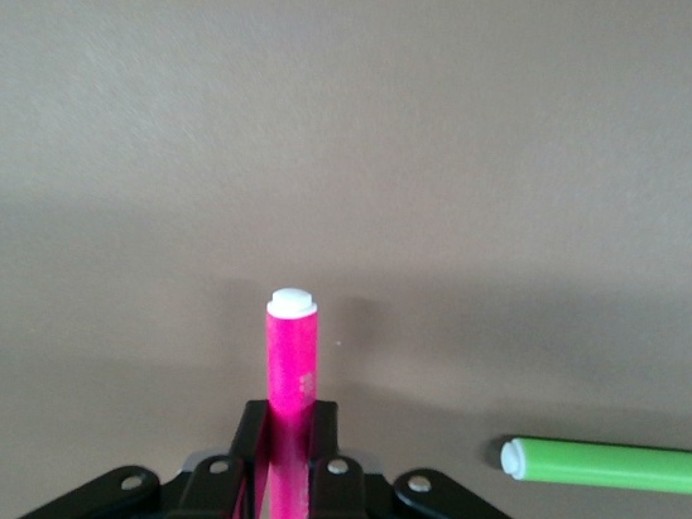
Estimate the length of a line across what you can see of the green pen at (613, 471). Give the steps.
True size ≈ 1.6 cm
Edges: (612, 487), (615, 444)
Size in pixels = √((615 − 612)² + (487 − 444)²) = 43 px
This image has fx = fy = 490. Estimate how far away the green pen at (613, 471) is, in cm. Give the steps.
Distance = focal length × true size / size in pixels = 490 × 1.6 / 43 = 18.2 cm
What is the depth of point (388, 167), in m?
0.186
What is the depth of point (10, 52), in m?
0.188
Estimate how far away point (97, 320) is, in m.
0.199
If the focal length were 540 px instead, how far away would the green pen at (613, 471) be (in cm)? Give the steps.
Distance = focal length × true size / size in pixels = 540 × 1.6 / 43 = 20.1 cm
